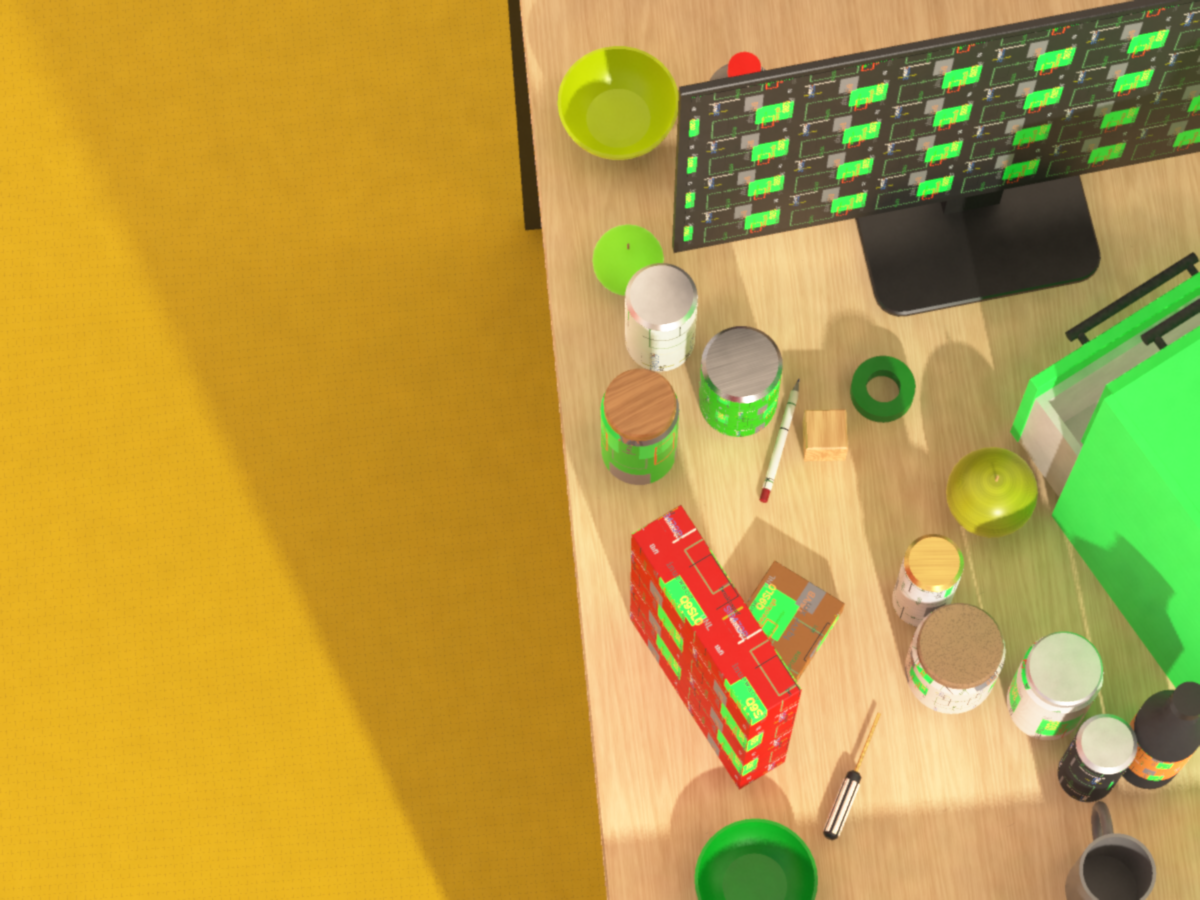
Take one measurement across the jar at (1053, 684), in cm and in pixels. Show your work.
Actual size ≈ 7.1 cm
Endpoints: (1019, 667), (1091, 703)
Size in the image = √((1091 − 1019)² + (703 − 667)²) = 80 px
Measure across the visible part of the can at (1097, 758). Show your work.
Actual size ≈ 5.0 cm
Endpoints: (1072, 741), (1121, 774)
Size in the image = √((1121 − 1072)² + (774 − 741)²) = 59 px
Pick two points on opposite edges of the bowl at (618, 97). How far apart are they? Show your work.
Actual size ≈ 10.9 cm
Endpoints: (618, 46), (618, 159)
Size in the image = 159 − 46 = 113 px
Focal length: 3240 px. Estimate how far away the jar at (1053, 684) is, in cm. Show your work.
Distance = focal length × actual size ÷ size in the image = 3240 × 7.1 ÷ 80 = 287.6 cm
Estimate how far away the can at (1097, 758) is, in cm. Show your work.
Distance = focal length × actual size ÷ size in the image = 3240 × 5.0 ÷ 59 = 274.6 cm
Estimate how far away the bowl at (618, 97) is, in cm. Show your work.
Distance = focal length × actual size ÷ size in the image = 3240 × 10.9 ÷ 113 = 312.5 cm
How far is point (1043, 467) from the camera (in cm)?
299.5
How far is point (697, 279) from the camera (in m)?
3.079
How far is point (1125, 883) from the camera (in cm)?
289.9
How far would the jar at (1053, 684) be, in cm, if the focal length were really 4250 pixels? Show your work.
Distance = focal length × actual size ÷ size in the image = 4250 × 7.1 ÷ 80 = 377.2 cm
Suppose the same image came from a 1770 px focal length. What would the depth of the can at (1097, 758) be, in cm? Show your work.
Distance = focal length × actual size ÷ size in the image = 1770 × 5.0 ÷ 59 = 150.0 cm
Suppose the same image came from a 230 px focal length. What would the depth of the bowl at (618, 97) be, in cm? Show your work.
Distance = focal length × actual size ÷ size in the image = 230 × 10.9 ÷ 113 = 22.2 cm
